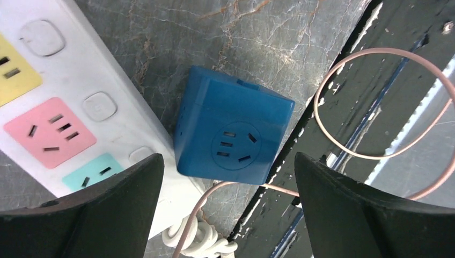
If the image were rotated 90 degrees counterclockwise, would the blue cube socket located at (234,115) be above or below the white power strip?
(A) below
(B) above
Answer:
B
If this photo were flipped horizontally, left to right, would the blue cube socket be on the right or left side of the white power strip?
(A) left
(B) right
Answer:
A
